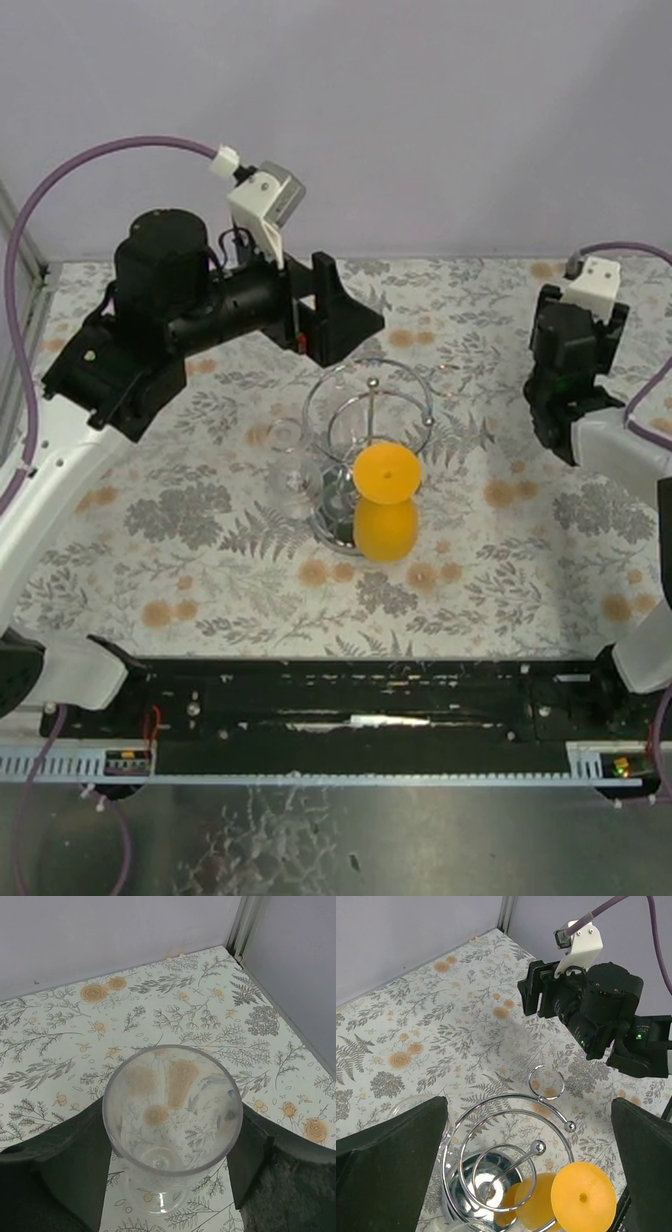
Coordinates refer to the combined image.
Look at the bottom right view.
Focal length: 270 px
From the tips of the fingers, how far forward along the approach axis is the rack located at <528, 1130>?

Approximately 0.179 m.

